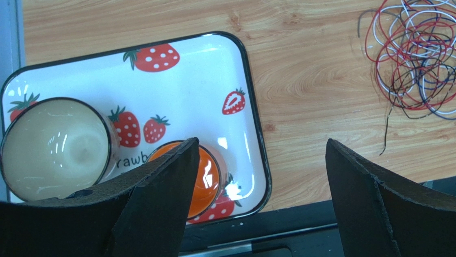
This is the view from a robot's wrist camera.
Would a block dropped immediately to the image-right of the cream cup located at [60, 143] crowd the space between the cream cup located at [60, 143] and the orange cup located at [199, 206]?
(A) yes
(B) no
A
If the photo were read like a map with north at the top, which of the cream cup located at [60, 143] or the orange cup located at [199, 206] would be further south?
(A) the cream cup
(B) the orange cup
B
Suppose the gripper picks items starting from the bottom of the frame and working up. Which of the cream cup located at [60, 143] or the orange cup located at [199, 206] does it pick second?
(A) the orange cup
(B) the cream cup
B
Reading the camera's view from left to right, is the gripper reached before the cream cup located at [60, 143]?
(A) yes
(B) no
B
